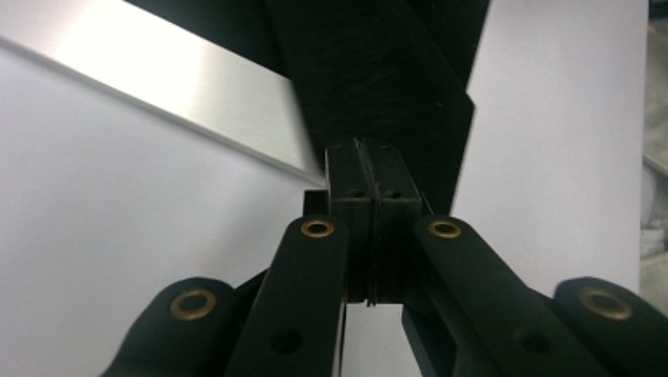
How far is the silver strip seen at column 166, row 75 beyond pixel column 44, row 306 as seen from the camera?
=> 2.6 centimetres.
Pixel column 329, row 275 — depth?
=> 6.2 centimetres.
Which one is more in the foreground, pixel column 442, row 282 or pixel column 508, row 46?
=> Pixel column 442, row 282.
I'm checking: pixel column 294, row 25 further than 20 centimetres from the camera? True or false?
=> False.
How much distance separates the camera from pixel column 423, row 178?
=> 13.3 centimetres.
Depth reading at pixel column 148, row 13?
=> 12.9 centimetres.
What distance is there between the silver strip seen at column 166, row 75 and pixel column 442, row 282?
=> 11.0 centimetres.
